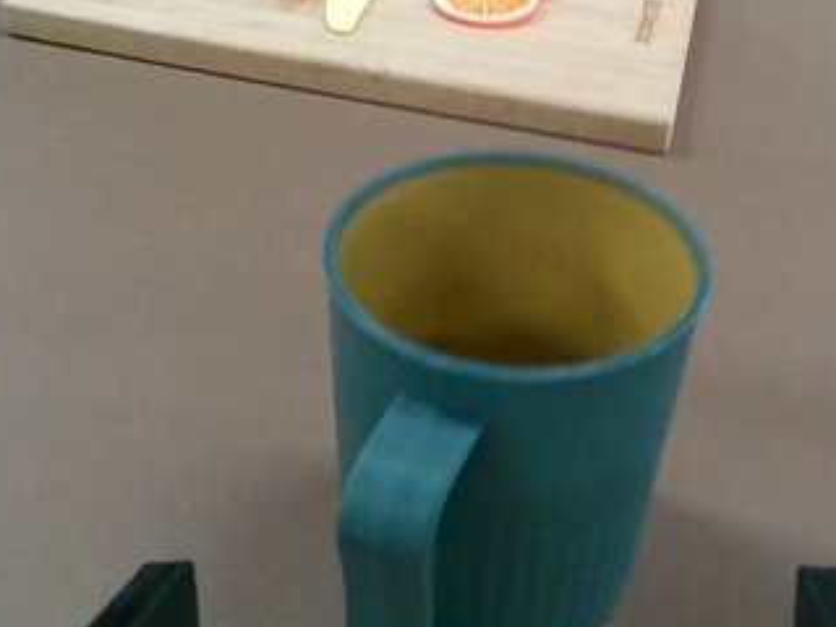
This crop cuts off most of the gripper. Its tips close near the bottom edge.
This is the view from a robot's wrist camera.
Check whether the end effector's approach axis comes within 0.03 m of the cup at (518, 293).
No
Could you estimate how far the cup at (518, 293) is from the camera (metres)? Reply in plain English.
In this image, the depth of the cup at (518, 293) is roughly 0.255 m.
